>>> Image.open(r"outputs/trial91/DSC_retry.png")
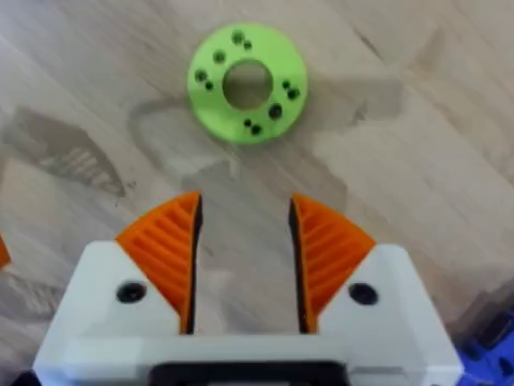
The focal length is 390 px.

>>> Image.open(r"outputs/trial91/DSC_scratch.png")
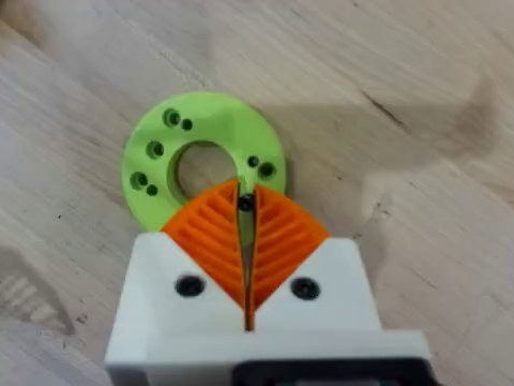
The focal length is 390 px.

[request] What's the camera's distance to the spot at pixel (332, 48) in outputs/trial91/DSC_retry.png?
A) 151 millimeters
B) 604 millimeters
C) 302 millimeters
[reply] C
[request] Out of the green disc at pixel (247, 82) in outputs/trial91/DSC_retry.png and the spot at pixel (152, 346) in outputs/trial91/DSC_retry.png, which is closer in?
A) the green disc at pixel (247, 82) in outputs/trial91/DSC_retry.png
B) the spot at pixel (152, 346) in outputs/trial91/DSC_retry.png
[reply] B
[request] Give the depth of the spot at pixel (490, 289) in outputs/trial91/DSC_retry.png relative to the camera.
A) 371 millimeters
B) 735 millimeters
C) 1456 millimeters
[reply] A
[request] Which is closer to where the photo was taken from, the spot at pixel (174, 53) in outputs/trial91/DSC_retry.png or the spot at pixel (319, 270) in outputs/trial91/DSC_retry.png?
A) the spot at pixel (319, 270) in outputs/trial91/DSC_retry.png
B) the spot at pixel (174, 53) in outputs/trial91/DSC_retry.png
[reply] A
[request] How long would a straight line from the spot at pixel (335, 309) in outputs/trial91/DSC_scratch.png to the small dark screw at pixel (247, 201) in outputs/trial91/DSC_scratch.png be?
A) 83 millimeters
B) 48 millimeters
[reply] A
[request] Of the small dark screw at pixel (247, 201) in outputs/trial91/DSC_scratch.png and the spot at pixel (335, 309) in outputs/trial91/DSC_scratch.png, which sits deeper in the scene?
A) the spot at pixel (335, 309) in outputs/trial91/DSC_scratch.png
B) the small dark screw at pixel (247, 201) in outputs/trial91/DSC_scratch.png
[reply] B
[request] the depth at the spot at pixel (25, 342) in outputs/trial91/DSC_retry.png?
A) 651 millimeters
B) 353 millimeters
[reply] B
